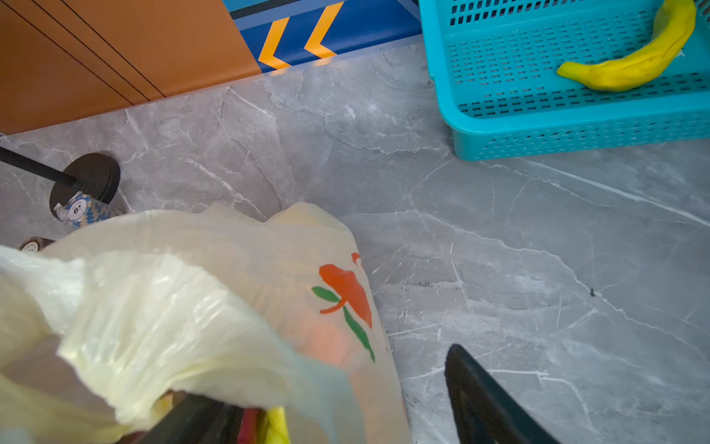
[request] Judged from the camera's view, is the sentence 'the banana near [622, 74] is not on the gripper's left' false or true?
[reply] true
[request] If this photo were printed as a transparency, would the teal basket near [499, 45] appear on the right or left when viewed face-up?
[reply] right
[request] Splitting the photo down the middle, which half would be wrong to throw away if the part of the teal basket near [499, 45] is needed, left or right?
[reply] right
